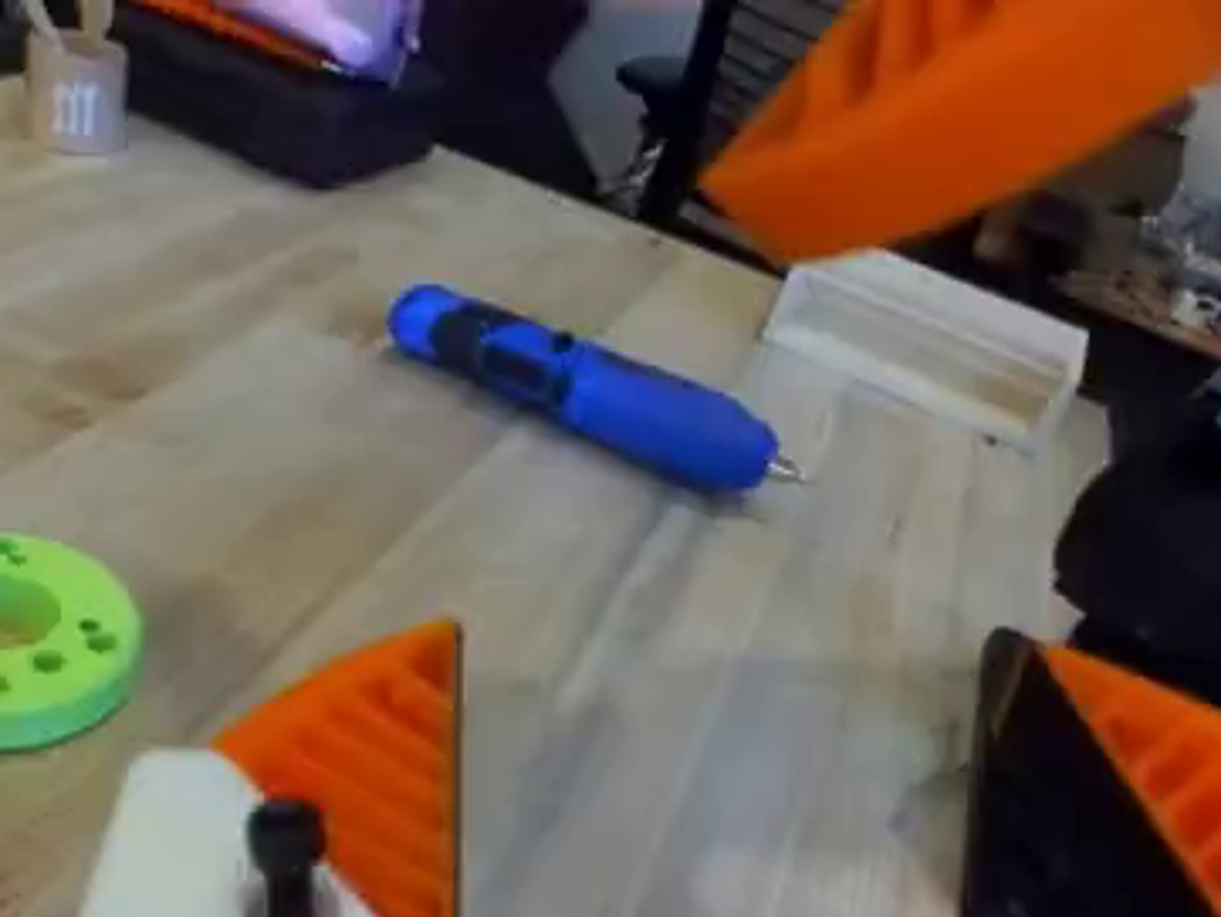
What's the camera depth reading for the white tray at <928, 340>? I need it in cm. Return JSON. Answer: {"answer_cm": 78.2}
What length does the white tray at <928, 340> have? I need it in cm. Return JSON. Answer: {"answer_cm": 18.6}
